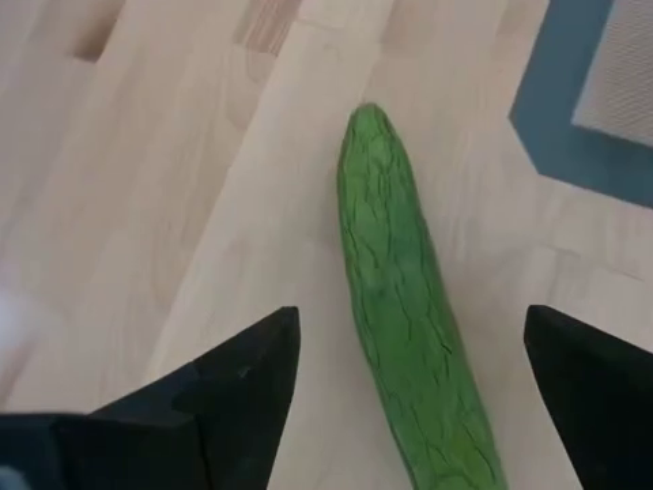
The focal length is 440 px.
How far does the green cucumber at x=407, y=320 lie from the point of view of this shot? About 14.8 cm
Compared with the point at x=253, y=248, is the point at x=618, y=285 closer to the camera? Write 1 for yes and 0 for no. 1
Tell me how far into the scene the point at x=547, y=466 sits, measured from the camera. About 16.1 cm
Could you work out the distance between the point at x=618, y=285 and the green cucumber at x=407, y=320? About 9.0 cm
Report the point-to-point distance between the point at x=547, y=466 and the point at x=331, y=178. About 14.8 cm
is the point at x=110, y=409 behind the point at x=91, y=293 depth-wise
Write 1 for yes and 0 for no. 0
